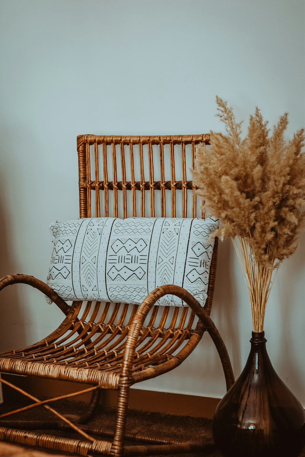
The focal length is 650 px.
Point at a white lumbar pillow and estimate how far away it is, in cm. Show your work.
Pixel: (130, 257)
Endpoints: (51, 261), (211, 253)
Size in pixels = √((211 - 51)² + (261 - 253)²) = 160 px
True size ≈ 57.0 cm
Depth = focal length × true size / size in pixels = 650 × 57.0 / 160 = 231.6 cm
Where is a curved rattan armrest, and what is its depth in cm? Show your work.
Pixel: (197, 312)
Endpoints: (133, 320), (222, 341)
Size in pixels = √((222 - 133)² + (341 - 320)²) = 91 px
True size ≈ 28.0 cm
Depth = focal length × true size / size in pixels = 650 × 28.0 / 91 = 200.0 cm
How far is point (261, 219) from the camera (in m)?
2.04
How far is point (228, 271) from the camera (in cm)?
249.6
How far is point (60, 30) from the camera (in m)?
2.66
